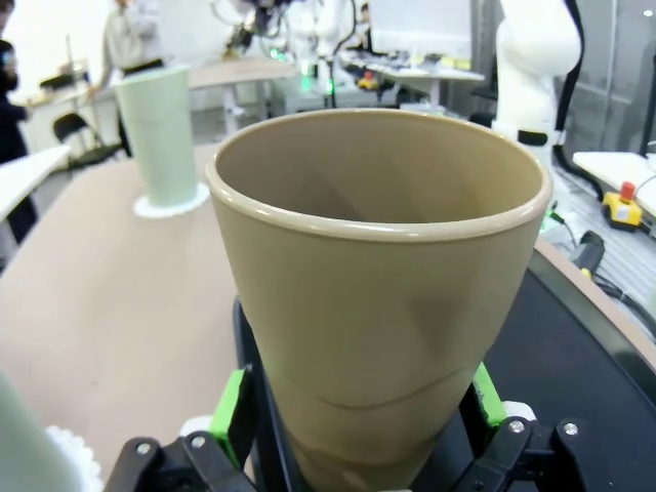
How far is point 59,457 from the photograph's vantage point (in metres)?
0.141

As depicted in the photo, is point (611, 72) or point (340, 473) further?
point (611, 72)

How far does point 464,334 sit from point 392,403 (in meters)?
0.029

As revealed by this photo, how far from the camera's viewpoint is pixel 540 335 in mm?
237

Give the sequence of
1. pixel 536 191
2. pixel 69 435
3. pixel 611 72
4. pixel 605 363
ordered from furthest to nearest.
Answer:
pixel 611 72 → pixel 605 363 → pixel 69 435 → pixel 536 191

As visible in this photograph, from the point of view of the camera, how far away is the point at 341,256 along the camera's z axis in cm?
6.1

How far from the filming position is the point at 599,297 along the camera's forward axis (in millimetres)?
268

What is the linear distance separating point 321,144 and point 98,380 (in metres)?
0.220

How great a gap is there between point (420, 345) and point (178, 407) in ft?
0.605

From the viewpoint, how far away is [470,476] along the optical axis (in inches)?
2.93

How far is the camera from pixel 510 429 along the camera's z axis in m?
0.088

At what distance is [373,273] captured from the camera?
0.061m

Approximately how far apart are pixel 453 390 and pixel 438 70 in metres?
2.152

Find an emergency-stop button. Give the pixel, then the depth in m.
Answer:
(621, 204), 0.630 m

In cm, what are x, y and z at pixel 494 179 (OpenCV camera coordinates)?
(4.5, -2.0, 9.4)

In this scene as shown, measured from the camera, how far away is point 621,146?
2.143 meters

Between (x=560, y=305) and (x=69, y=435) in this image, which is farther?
(x=560, y=305)

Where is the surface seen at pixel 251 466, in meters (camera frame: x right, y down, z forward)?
(-0.039, 0.109, 0.166)
